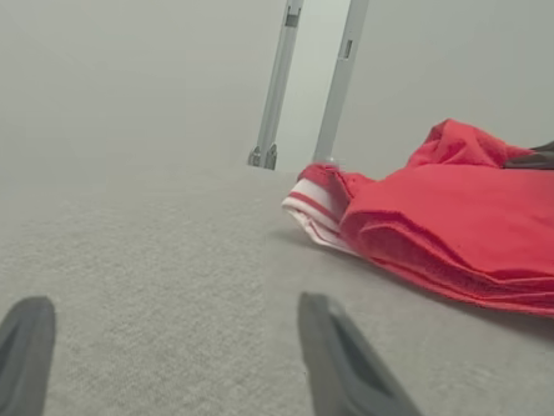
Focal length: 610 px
More than 2.4 inches between the camera and the surface at (92,411)?
(a) No
(b) Yes
b
Find the distance between the surface at (87,332) and the camera.
(a) 20.7 inches
(b) 7.3 inches
(c) 4.3 inches
(d) 12.3 inches
b
Is the surface at (132,405) further back in the scene than the surface at (347,110)?
(a) No
(b) Yes
a
